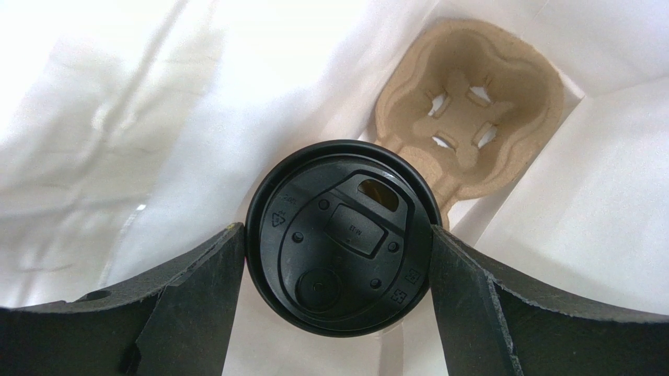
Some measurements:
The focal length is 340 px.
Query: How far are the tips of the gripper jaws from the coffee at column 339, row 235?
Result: Estimated at 0.9 centimetres.
